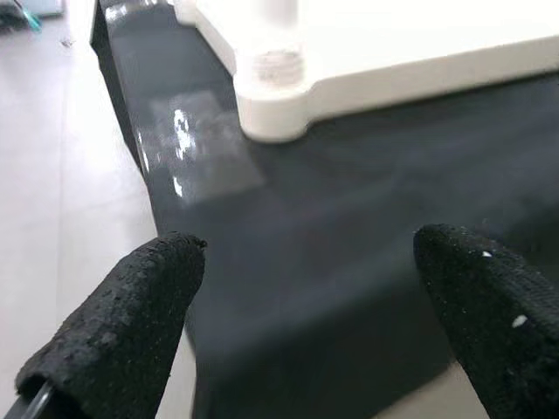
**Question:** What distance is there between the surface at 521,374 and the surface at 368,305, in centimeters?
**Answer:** It comes to 12.3 cm.

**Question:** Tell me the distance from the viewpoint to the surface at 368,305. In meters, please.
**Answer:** It's roughly 0.182 m from the lens.

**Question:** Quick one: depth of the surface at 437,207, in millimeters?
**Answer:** That's 215 mm.

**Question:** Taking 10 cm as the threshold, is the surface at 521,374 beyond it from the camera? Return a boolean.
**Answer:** false

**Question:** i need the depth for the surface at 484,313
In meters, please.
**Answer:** Somewhere near 0.069 m.

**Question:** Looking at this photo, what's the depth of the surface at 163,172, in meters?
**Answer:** About 0.251 m.

